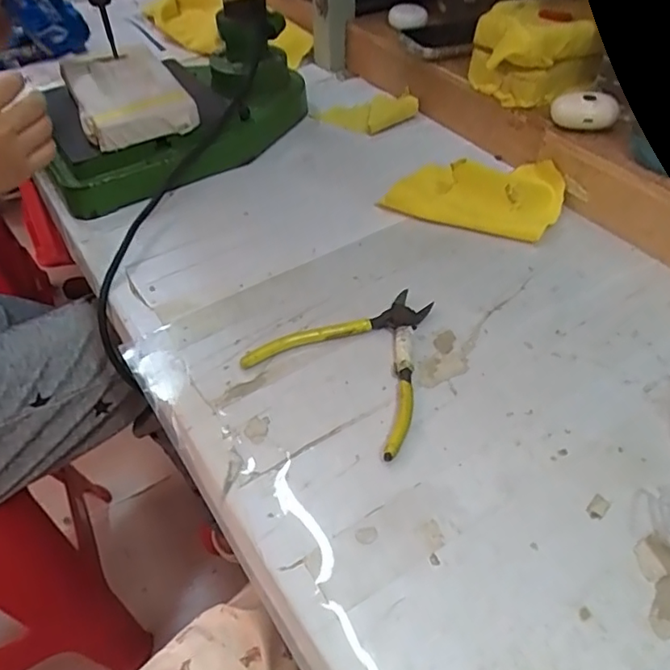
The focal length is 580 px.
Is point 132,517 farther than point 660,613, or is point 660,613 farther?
point 132,517

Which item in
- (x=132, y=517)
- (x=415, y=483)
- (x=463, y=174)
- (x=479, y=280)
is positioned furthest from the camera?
(x=132, y=517)

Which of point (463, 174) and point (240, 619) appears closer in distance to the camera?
point (240, 619)

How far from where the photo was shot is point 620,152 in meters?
0.533

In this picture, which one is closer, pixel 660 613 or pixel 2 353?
pixel 660 613

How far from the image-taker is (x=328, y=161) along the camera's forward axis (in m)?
0.655

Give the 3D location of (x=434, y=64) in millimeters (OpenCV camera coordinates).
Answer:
(118, -320, 681)

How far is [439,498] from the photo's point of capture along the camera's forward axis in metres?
0.357

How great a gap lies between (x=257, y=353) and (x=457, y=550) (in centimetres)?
19.6

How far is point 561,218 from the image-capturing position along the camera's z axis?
55.4 centimetres

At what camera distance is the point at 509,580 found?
0.324 m

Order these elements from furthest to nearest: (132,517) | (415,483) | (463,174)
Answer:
(132,517) > (463,174) > (415,483)

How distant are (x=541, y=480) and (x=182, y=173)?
0.447m

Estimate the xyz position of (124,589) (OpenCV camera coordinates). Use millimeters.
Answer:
(-387, 468, 1059)

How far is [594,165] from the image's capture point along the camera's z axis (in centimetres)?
53.9

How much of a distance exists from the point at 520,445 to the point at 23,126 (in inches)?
18.70

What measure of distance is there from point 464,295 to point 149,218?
0.307m

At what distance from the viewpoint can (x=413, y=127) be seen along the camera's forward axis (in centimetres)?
68.0

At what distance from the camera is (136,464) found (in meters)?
1.179

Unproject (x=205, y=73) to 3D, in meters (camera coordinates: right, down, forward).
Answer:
(-0.170, -0.344, 0.758)

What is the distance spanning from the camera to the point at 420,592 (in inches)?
12.54

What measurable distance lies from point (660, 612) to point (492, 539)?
9.2 cm

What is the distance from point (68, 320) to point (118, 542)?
2.183ft
